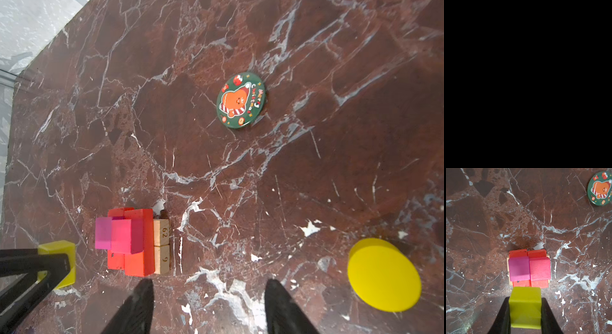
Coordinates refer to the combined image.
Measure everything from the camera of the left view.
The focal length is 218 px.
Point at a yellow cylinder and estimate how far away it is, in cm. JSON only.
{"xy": [384, 275], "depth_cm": 11.3}
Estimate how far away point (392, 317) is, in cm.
13.2
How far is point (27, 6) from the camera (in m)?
0.454
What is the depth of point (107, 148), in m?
0.319
